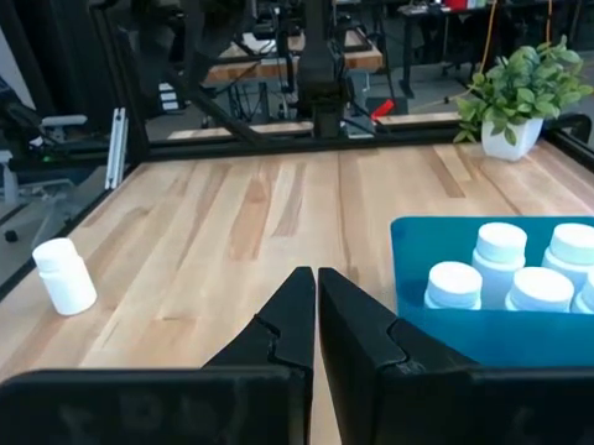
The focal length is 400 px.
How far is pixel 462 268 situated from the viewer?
303mm

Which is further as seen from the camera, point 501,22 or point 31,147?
point 501,22

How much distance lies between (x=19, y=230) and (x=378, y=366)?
281.3 centimetres

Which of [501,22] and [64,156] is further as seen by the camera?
[501,22]

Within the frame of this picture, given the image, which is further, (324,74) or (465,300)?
(324,74)

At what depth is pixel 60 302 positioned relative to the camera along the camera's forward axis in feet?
1.28

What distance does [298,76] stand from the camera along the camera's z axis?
674 millimetres

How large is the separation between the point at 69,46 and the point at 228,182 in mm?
2406

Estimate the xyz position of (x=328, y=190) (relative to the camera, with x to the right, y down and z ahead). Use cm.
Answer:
(4.6, -4.7, 59.9)

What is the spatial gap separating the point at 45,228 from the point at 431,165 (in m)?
2.23

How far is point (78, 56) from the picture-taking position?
245.3 centimetres

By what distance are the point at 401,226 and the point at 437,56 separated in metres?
4.04

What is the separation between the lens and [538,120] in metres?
0.59

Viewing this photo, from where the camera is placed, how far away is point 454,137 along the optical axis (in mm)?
715

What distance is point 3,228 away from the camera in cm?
238.4

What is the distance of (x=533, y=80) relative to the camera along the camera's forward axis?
0.57m

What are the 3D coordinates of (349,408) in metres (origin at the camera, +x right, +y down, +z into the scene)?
(0.010, 0.034, 0.074)
